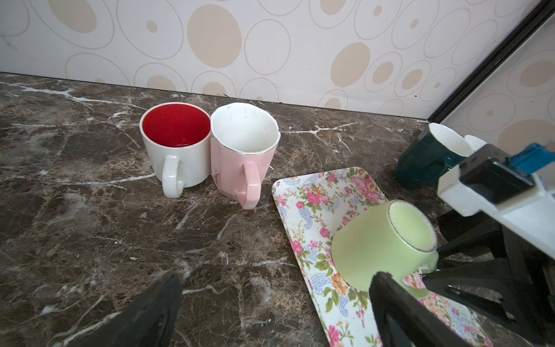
Prompt: am i right that the spot at pixel [181, 249] is further from camera than the spot at pixel [71, 110]
(Y/N)
Response: N

Prompt: am i right that the spot at pixel [128, 116] is further from camera than the spot at pixel [444, 36]
(Y/N)
Response: N

Prompt: am i right that the spot at pixel [392, 214] is further from camera than the spot at pixel [124, 317]
(Y/N)
Response: Y

Prompt: What is the distance between the camera and the spot at pixel [467, 153], in millimeters?
Response: 334 mm, roughly.

